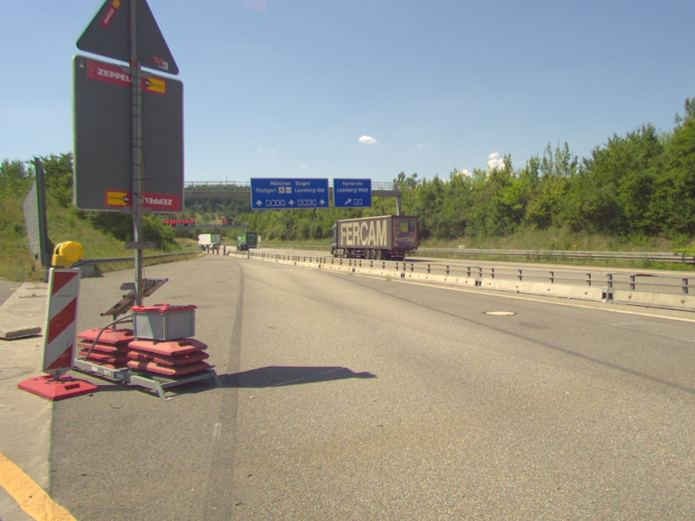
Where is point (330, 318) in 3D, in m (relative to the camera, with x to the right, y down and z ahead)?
(-0.32, 1.12, 10.68)

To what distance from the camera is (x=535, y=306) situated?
12905 mm

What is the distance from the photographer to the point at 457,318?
10.7 meters

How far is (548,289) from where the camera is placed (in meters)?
16.5

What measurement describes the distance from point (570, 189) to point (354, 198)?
27.6 meters

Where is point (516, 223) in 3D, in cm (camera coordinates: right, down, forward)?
(1701, -357, 5236)

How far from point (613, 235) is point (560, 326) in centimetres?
3464

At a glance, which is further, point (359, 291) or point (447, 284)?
point (447, 284)

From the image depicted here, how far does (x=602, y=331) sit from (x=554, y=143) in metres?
48.3

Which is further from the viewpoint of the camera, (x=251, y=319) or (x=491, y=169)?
(x=491, y=169)

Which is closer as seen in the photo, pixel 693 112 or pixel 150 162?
pixel 150 162

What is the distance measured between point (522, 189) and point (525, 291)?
127 ft

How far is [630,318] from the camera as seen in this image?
10300 mm

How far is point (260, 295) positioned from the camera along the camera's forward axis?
16.2 m

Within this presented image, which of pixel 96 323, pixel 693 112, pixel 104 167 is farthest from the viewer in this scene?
pixel 693 112

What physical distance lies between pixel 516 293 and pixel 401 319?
7240 millimetres

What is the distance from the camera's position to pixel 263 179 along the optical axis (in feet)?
203

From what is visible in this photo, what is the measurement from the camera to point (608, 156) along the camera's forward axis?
1554 inches

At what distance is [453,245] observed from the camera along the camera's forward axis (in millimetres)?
60098

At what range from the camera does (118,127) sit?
617 cm

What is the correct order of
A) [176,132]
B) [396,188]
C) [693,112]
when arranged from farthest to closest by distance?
[396,188] > [693,112] > [176,132]

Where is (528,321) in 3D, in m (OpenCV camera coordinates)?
(3.52, 1.15, 10.14)

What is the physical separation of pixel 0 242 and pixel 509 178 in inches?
1960
